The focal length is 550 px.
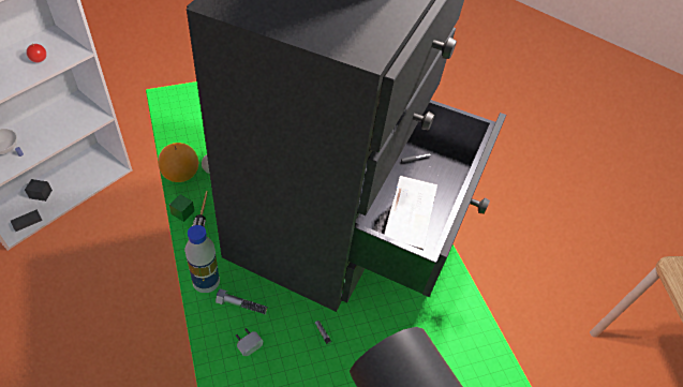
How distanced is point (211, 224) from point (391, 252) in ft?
1.387

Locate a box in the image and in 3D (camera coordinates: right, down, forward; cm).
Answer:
[411, 212], at (10.8, 3.0, 86.4)

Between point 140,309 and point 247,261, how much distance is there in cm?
108.2

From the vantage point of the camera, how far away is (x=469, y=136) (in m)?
1.031

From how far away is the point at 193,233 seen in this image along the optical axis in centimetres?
87.8

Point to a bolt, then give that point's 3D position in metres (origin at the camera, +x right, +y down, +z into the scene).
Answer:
[239,301], at (-0.180, 0.192, 0.956)

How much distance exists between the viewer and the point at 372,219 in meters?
0.945

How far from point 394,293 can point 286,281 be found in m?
0.201

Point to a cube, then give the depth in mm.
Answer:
(181, 207), 1059 mm

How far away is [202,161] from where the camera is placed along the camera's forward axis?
1144mm

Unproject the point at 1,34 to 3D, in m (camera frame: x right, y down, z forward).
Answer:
(-1.143, -0.535, 1.776)

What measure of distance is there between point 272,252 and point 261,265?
0.065 m

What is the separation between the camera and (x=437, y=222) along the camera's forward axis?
0.954 metres

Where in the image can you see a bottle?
(202, 259)

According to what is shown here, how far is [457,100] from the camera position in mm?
2773

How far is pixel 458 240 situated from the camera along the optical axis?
2.220m

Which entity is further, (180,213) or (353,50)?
(180,213)

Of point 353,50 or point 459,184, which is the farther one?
point 459,184

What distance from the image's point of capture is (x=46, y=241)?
202.8 cm

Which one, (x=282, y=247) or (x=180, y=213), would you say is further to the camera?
(x=180, y=213)

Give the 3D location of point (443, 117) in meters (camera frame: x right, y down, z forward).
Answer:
(0.185, -0.139, 1.025)
